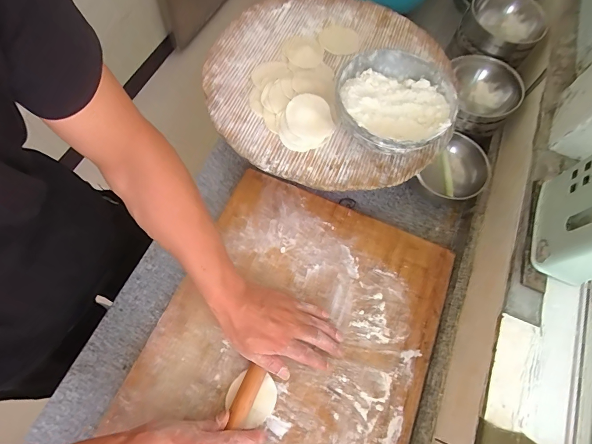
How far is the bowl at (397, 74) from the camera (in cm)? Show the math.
Opposite edges: (335, 98), (457, 98)
Actual span ≈ 18.5 cm
Span in pixels = 457 - 335 = 122 px
Focal length ≈ 340 px
Depth = focal length * actual span / span in pixels = 340 * 18.5 / 122 = 51.6 cm
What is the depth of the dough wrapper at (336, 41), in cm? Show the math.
Opposite edges: (318, 39), (360, 39)
Actual span ≈ 7.6 cm
Span in pixels = 360 - 318 = 42 px
Depth = focal length * actual span / span in pixels = 340 * 7.6 / 42 = 61.5 cm
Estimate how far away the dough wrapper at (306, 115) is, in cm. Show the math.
Opposite edges: (285, 115), (331, 115)
Actual span ≈ 7.1 cm
Span in pixels = 331 - 285 = 46 px
Depth = focal length * actual span / span in pixels = 340 * 7.1 / 46 = 52.5 cm
